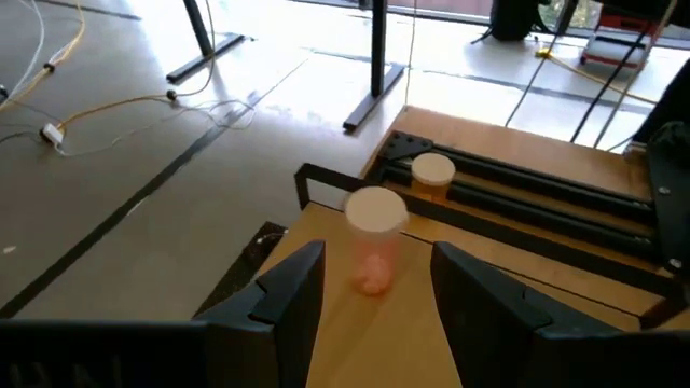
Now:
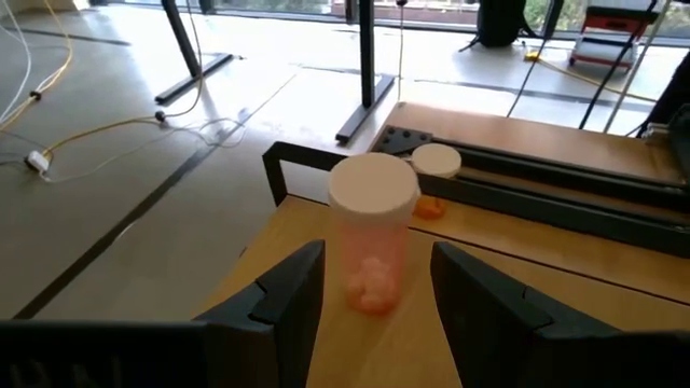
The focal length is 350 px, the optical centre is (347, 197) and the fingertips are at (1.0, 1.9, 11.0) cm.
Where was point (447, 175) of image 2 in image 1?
[442, 183]
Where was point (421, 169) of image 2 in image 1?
[419, 176]
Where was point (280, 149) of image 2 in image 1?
[308, 170]
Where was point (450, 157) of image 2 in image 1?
[445, 168]
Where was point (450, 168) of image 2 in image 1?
[444, 177]
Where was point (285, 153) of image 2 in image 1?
[311, 174]
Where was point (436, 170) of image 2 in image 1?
[432, 178]
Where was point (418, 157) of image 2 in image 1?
[418, 166]
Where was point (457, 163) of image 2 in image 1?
[451, 174]
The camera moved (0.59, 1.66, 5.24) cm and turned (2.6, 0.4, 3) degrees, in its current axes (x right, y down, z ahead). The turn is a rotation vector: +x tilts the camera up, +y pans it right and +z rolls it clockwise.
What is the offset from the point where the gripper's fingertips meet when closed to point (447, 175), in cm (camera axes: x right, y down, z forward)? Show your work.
Match in image 1: (442, 183)
Lens distortion: small
With the camera's turn undone = (442, 183) rotated by (-2.6, -0.4, -3) degrees = (439, 194)
Disparity in y = 194 - 175 = 19 px
Pixels from centre = 194 - 197 = -3 px
Depth = (focal length × move down - pixels from centre × move ahead) / disparity = (350 × 1.66 - (-3) × 5.24) / 19 = (581 - (-15.72)) / 19 = 596.72 / 19 = 31.4 cm
Right of the camera = (x - centre x) × depth / focal length = (447 - 347) × 31.4 / 350 = 9.0 cm
Down from the camera = (y - centre y) × depth / focal length = (175 - 197) × 31.4 / 350 = -2.0 cm
Offset = (right, down, depth) - fingertips = (9.0, -2.0, 31.4) - (1.0, 1.9, 11.0) = (8.0, -3.9, 20.4) cm
Between the fingers? no
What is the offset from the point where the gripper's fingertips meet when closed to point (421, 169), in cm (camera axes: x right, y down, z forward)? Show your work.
Match in image 1: (419, 176)
Lens distortion: small
With the camera's turn undone = (419, 176) rotated by (-2.6, -0.4, -3) degrees = (416, 188)
Disparity in y = 188 - 169 = 19 px
Pixels from centre = 188 - 197 = -9 px
Depth = (focal length × move down - pixels from centre × move ahead) / disparity = (350 × 1.66 - (-9) × 5.24) / 19 = (581 - (-47.16)) / 19 = 628.16 / 19 = 33.1 cm
Right of the camera = (x - centre x) × depth / focal length = (421 - 347) × 33.1 / 350 = 7.0 cm
Down from the camera = (y - centre y) × depth / focal length = (169 - 197) × 33.1 / 350 = -2.6 cm
Offset = (right, down, depth) - fingertips = (7.0, -2.6, 33.1) - (1.0, 1.9, 11.0) = (6.0, -4.5, 22.1) cm
Between the fingers? no
